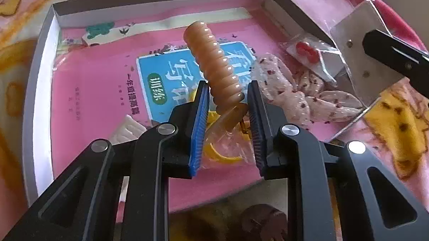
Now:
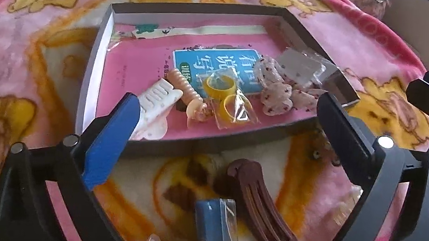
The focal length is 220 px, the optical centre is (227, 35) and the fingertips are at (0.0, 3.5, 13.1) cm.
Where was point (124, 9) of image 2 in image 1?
[70, 8]
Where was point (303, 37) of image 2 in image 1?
[298, 19]
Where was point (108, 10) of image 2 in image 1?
[49, 13]
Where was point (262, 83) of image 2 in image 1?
[265, 93]
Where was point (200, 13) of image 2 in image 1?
[165, 0]
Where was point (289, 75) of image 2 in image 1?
[293, 73]
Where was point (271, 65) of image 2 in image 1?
[273, 66]
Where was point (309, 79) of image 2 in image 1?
[318, 76]
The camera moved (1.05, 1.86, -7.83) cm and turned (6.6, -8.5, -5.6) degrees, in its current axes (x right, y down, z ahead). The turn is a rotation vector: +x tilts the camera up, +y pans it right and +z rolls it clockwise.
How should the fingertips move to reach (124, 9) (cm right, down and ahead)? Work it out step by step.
In image 1: (70, 8)
Lens distortion: too large to triangulate
Depth by eye ≈ 31.4 cm
Right of the camera ≈ -15.9 cm
Down from the camera ≈ -4.0 cm
Offset = (right, down, depth) - fingertips = (-15.9, -4.0, 31.4) - (0.0, 3.5, 13.1) = (-15.9, -7.5, 18.3) cm
Would the fingertips close on that exact spot? no
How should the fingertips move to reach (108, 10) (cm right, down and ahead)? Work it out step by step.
In image 1: (49, 13)
Lens distortion: too large to triangulate
Depth by eye ≈ 29.2 cm
Right of the camera ≈ -17.6 cm
Down from the camera ≈ -3.7 cm
Offset = (right, down, depth) - fingertips = (-17.6, -3.7, 29.2) - (0.0, 3.5, 13.1) = (-17.6, -7.2, 16.1) cm
Would the fingertips close on that exact spot? no
